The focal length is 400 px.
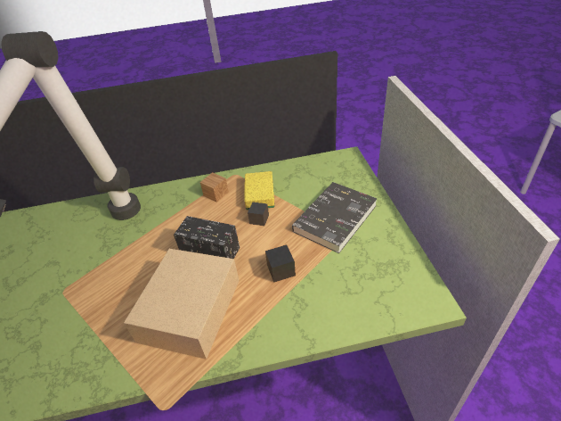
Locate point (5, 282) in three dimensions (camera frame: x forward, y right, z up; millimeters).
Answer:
(888, -609, -159)

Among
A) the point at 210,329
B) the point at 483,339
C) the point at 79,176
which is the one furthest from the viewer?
the point at 79,176

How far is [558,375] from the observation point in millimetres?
1457

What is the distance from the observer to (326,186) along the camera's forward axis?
1045 mm

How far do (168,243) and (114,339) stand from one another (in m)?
0.25

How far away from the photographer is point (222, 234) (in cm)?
84.2

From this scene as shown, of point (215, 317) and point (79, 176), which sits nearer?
point (215, 317)

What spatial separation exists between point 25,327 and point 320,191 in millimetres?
713

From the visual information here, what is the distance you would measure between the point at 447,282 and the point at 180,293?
620mm

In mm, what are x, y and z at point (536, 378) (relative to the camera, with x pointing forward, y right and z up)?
(1454, 929, -609)

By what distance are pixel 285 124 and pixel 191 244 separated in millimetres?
635

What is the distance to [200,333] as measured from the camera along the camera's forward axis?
678mm

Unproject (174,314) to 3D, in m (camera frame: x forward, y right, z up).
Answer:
(0.709, -0.187, -0.184)

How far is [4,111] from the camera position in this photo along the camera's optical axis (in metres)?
0.69

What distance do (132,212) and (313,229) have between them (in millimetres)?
460

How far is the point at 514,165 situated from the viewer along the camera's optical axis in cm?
234.3

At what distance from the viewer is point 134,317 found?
2.333 ft

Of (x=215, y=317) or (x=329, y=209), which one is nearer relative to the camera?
(x=215, y=317)

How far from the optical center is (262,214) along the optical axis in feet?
3.05

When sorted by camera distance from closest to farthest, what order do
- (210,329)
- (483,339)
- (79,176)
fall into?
1. (210,329)
2. (483,339)
3. (79,176)

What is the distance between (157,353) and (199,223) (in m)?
0.28

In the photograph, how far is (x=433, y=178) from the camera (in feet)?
3.02
